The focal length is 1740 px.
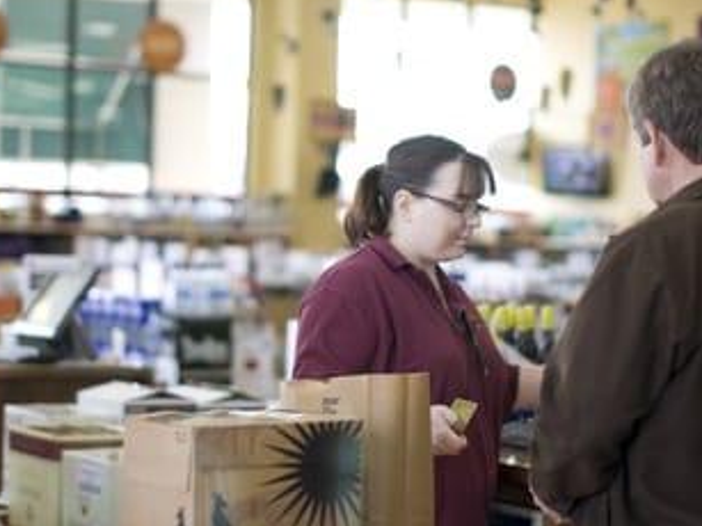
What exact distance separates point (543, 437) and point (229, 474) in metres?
0.47

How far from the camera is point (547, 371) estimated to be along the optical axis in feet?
8.51

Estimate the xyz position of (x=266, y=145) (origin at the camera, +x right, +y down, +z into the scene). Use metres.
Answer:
(-0.75, -1.04, 15.46)

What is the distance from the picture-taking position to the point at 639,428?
8.17ft

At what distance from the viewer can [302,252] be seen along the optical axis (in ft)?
45.0

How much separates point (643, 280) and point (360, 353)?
1.19 meters

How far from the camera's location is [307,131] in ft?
50.2

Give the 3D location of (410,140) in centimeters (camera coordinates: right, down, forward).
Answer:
(13, -27, 382)

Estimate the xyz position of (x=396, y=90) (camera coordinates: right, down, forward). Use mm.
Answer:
(416, -1574, 15947)

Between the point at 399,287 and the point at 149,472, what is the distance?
115 centimetres

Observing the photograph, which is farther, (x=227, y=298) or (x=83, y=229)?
(x=83, y=229)

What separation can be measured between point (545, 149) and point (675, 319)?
14721mm

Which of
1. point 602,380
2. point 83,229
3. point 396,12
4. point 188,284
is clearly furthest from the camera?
point 396,12

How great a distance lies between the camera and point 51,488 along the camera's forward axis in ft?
15.4

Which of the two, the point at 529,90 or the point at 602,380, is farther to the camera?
the point at 529,90

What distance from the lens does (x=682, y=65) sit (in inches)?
100

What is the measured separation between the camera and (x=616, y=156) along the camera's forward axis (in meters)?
16.6

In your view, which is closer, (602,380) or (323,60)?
(602,380)

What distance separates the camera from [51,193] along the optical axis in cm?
1429

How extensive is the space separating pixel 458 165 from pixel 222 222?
11.2m

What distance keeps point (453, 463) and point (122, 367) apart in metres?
3.61

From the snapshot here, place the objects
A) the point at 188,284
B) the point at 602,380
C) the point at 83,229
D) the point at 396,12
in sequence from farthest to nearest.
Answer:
the point at 396,12 > the point at 83,229 > the point at 188,284 > the point at 602,380

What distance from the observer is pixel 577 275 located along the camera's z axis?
13551 millimetres
